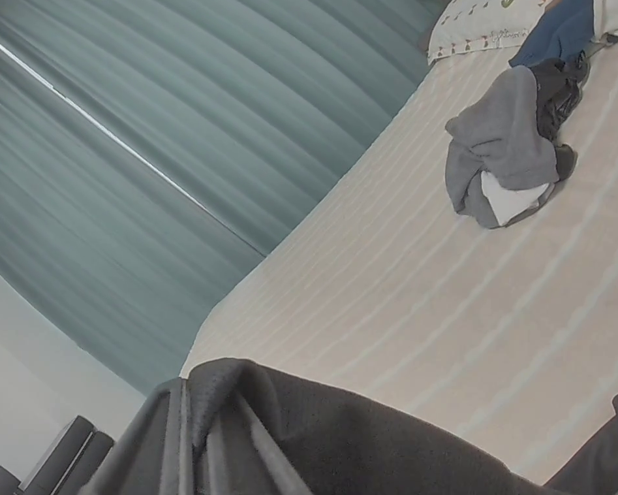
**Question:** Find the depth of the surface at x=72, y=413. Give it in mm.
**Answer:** 1913 mm

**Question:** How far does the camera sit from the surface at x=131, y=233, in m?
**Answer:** 1.835 m

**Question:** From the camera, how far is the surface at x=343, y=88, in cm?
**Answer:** 158.1 cm

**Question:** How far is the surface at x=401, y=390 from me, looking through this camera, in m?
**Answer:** 0.482 m

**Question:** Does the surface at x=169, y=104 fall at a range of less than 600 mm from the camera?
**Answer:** no

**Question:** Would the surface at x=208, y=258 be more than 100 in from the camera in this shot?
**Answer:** no

